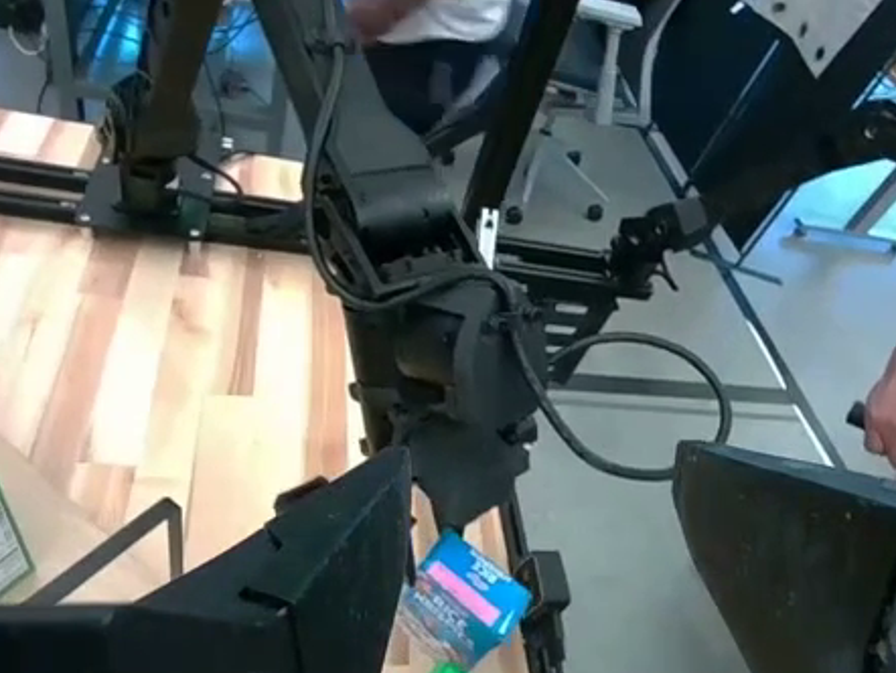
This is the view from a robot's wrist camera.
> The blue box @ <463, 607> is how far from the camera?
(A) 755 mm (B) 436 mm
(B) 436 mm
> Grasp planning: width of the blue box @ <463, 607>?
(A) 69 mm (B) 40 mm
(A) 69 mm
